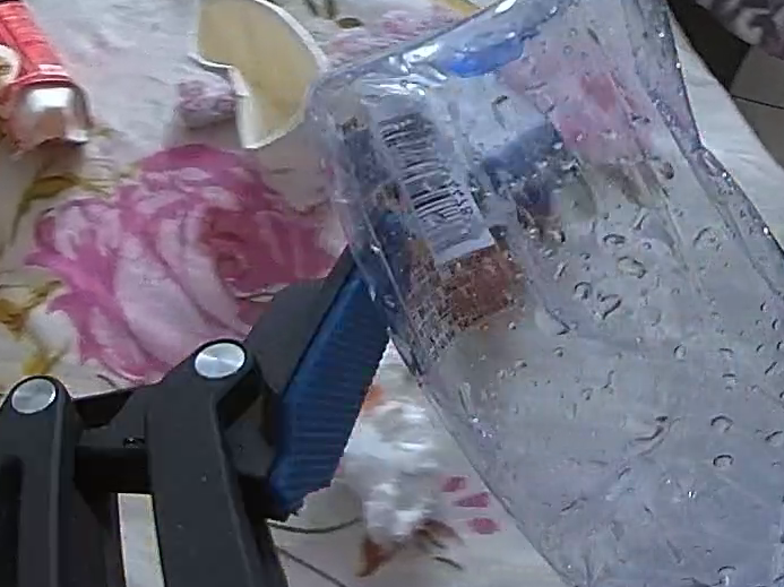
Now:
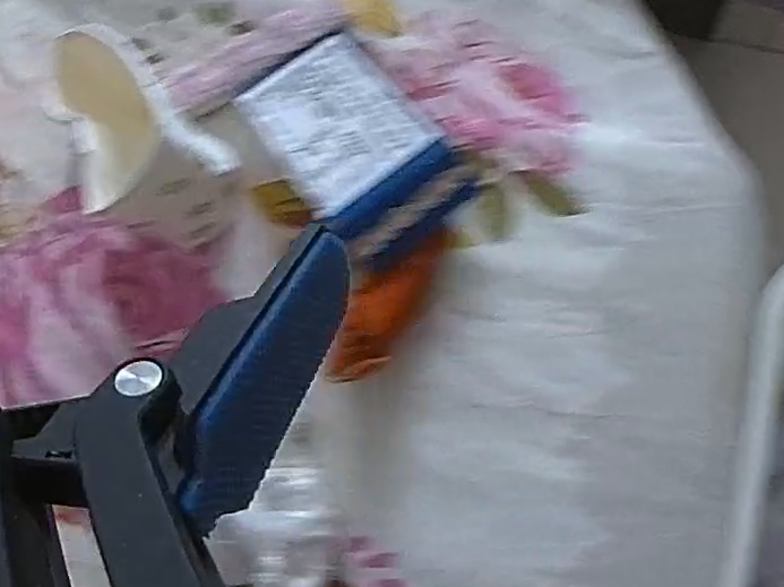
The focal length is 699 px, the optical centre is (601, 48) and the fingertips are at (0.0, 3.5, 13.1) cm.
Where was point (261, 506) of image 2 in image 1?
[379, 438]
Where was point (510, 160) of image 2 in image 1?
[591, 155]
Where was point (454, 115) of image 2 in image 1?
[545, 114]
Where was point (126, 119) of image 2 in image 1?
[282, 74]
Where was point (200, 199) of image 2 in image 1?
[324, 162]
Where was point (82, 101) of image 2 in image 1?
[229, 56]
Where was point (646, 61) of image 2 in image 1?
[704, 88]
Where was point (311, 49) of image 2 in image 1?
[422, 46]
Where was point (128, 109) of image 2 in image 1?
[286, 65]
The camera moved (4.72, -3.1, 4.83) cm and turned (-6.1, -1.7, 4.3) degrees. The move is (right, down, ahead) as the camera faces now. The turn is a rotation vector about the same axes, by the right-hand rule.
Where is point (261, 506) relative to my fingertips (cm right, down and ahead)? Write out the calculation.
Same point in image 1: (379, 438)
Lens distortion: too large to triangulate
Depth ≈ 18.4 cm
Right of the camera ≈ -11.9 cm
Down from the camera ≈ 16.1 cm
Offset = (right, down, depth) - fingertips = (-11.9, 16.1, 18.4) - (0.0, 3.5, 13.1) = (-11.9, 12.6, 5.3) cm
Is that point where the fingertips would close? no
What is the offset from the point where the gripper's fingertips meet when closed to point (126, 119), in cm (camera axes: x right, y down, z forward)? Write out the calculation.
Same point in image 1: (282, 74)
Lens distortion: too large to triangulate
Depth ≈ 18.7 cm
Right of the camera ≈ -15.4 cm
Down from the camera ≈ 2.3 cm
Offset = (right, down, depth) - fingertips = (-15.4, 2.3, 18.7) - (0.0, 3.5, 13.1) = (-15.4, -1.2, 5.6) cm
Is that point where the fingertips would close? no
